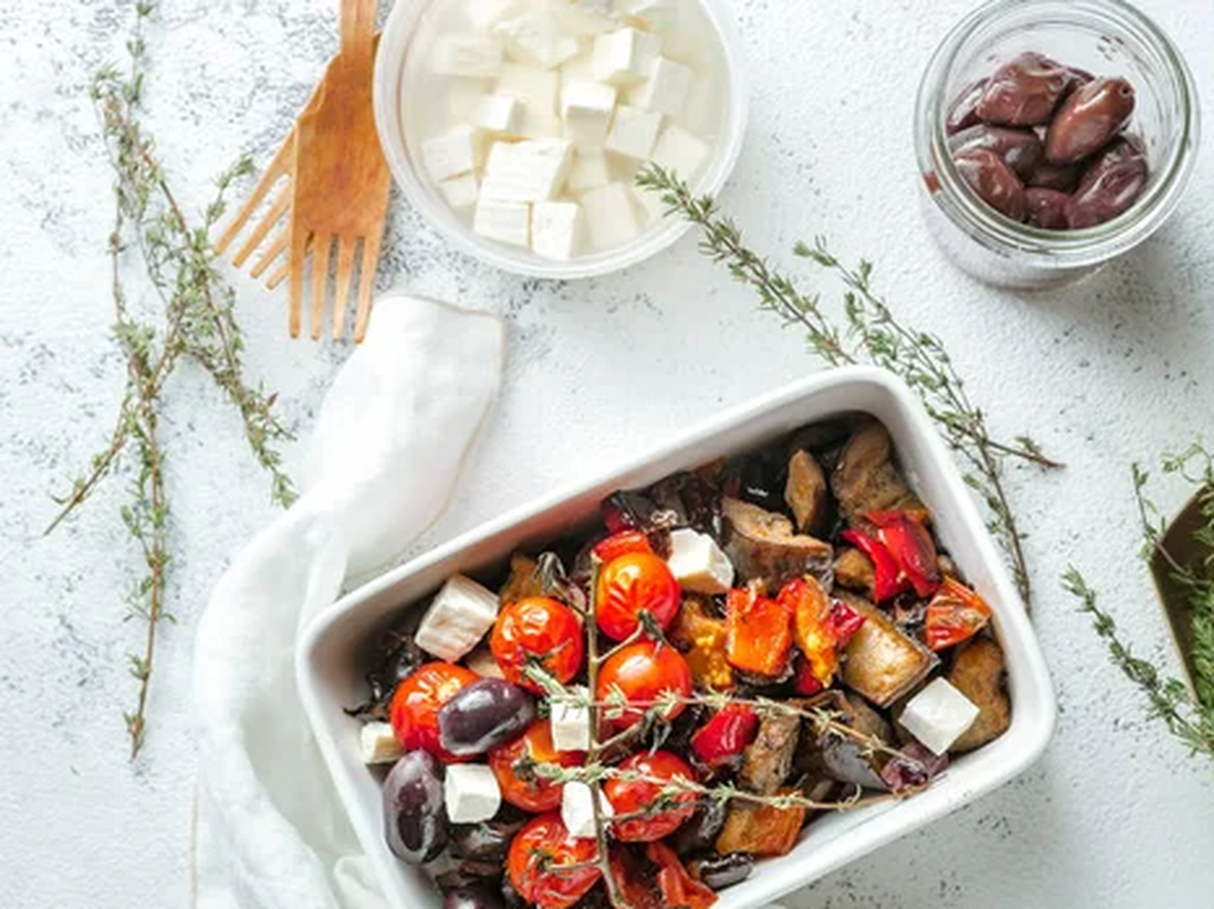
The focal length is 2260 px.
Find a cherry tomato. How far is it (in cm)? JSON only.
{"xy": [428, 707], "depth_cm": 64.4}
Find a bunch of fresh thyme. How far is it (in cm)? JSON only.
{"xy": [868, 350], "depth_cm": 70.9}
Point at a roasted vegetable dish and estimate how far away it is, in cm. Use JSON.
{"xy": [676, 694], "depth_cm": 62.2}
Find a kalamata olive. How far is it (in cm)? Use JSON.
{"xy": [415, 808], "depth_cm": 63.6}
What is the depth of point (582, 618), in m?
0.648
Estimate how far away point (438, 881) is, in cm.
66.6
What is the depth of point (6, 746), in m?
0.734
